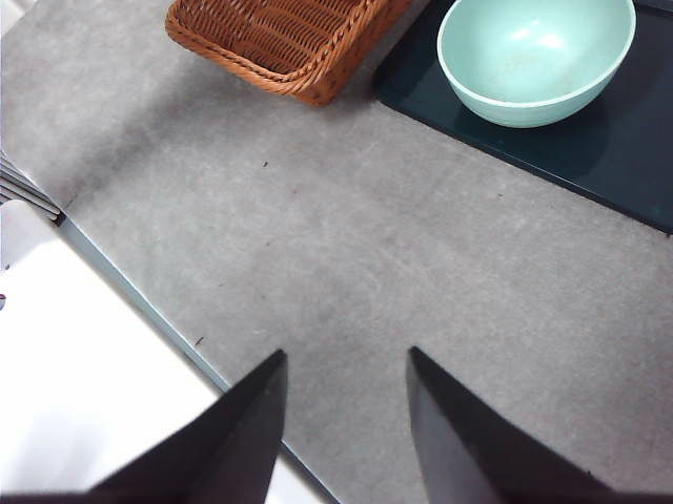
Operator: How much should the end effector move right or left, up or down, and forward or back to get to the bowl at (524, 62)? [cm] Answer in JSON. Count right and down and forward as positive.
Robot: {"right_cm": 13.5, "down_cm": -7.5, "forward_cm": 28.1}
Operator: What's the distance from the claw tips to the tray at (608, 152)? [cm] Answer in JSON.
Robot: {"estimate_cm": 27.9}
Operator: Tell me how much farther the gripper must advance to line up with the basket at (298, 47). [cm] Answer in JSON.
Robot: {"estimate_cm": 37.1}
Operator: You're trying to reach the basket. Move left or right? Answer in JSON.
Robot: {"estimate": "left"}
